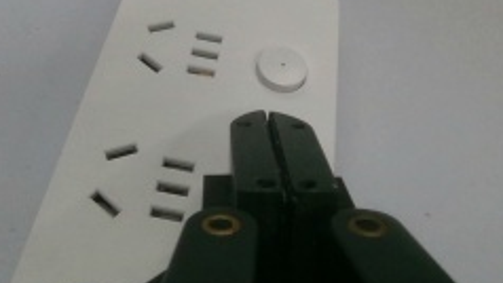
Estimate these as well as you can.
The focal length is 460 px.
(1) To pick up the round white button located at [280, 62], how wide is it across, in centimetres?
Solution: 1.4
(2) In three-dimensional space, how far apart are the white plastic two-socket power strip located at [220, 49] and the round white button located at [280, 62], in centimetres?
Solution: 1.7
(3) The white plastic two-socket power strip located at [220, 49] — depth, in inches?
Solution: 5.2
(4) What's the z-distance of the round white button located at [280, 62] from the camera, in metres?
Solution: 0.130
